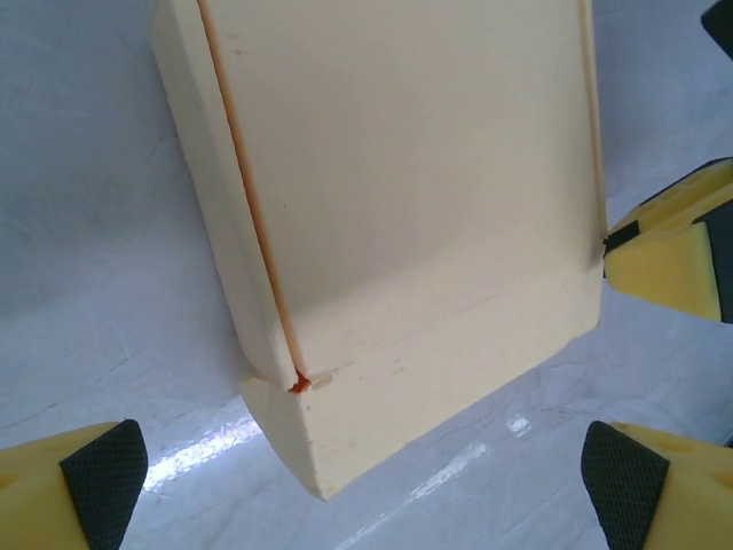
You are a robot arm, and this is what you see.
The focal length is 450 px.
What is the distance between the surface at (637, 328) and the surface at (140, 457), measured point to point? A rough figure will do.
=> 31 centimetres.
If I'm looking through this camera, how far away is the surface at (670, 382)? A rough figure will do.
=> 34 centimetres.
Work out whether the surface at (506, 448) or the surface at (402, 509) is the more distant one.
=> The surface at (506, 448).
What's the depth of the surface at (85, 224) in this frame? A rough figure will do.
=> 13 centimetres.
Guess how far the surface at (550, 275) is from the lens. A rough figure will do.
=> 17 centimetres.
